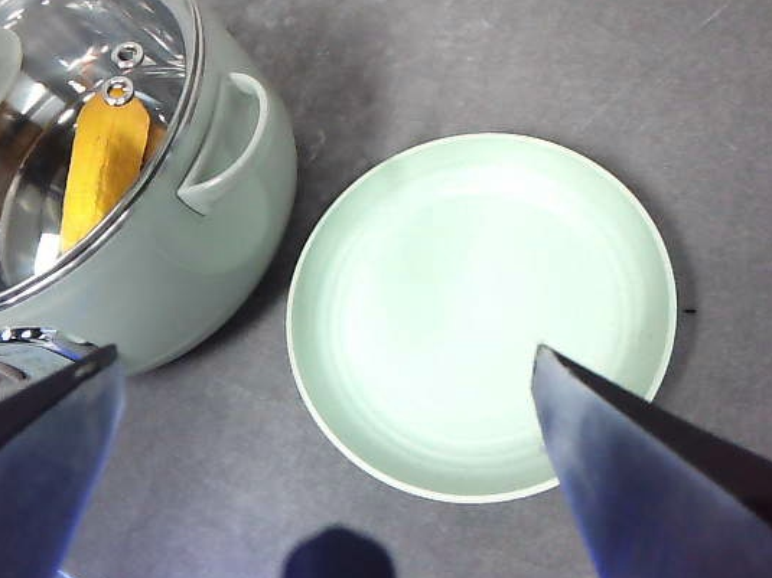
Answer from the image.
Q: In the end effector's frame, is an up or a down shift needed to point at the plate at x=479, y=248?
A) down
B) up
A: A)
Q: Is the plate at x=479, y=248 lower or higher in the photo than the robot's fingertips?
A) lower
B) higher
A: B)
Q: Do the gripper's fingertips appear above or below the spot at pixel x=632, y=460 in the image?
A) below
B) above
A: B)
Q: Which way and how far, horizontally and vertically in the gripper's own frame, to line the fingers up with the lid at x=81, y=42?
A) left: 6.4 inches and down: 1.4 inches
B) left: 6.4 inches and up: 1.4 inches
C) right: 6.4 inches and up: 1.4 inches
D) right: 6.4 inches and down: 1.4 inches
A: B)
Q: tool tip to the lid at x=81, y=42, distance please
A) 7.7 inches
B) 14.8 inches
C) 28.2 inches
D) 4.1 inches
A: B)
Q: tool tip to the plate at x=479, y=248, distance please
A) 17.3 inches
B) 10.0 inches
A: B)
